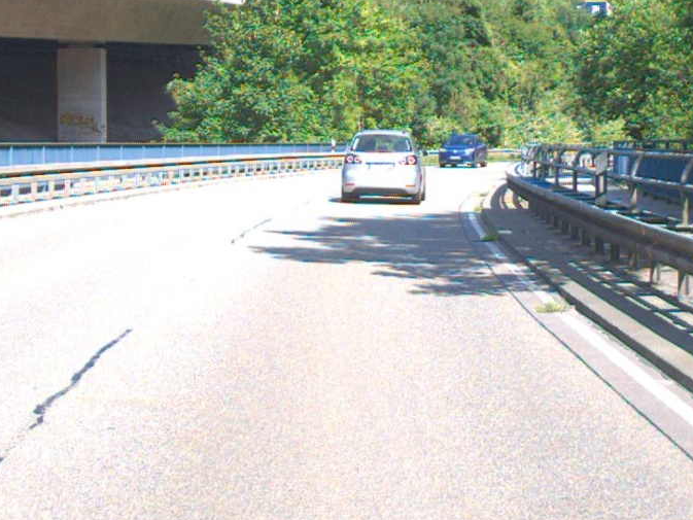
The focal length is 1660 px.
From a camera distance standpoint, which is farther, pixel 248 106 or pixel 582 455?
pixel 248 106

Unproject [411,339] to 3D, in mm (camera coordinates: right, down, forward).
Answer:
(485, 562, 12564)

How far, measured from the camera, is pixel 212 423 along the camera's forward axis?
8.66 metres

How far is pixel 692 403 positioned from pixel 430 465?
2.61m

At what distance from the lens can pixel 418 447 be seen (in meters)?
8.32

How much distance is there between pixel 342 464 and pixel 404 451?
48 cm

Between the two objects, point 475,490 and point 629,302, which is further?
point 629,302

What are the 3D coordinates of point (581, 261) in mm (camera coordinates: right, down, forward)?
(2752, 1, 19590)

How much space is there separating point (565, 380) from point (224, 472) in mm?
3672

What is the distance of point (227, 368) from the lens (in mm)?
10785

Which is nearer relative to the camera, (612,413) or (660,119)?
(612,413)

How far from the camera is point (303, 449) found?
816 centimetres

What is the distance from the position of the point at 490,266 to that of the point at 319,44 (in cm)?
5531

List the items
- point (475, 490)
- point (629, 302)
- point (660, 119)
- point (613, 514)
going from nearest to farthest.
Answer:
point (613, 514) → point (475, 490) → point (629, 302) → point (660, 119)

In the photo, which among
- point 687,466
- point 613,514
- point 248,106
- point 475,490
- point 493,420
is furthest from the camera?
point 248,106

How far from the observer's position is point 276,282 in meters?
16.8

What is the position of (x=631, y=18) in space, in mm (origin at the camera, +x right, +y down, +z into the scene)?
(8139, -6568, 47205)

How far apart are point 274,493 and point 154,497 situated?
1.66ft

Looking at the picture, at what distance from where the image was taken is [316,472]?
7553mm

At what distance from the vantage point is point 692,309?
14.0 m

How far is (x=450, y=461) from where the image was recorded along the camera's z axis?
7.91 m

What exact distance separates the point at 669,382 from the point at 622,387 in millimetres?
350

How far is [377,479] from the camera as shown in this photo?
24.3 feet
